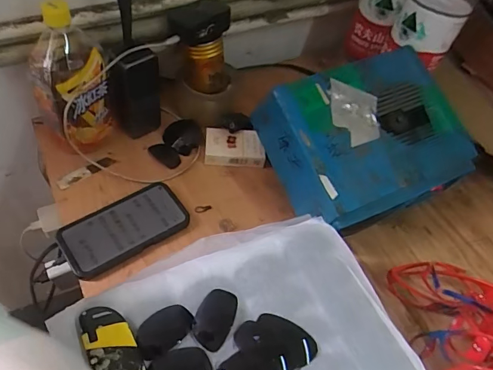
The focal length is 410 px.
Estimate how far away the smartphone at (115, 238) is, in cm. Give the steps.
Opposite edges: (66, 258), (181, 201)
Actual size parallel to the image plane ≈ 16.9 cm
Apparent size = √((181 - 66)² + (258 - 201)²) = 128 px
Depth = focal length × actual size / apparent size = 410 × 16.9 / 128 = 54.1 cm
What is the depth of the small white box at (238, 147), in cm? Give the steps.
Opposite edges: (204, 147), (265, 151)
Actual size parallel to the image plane ≈ 9.1 cm
Apparent size = √((265 - 204)² + (151 - 147)²) = 61 px
Depth = focal length × actual size / apparent size = 410 × 9.1 / 61 = 61.2 cm
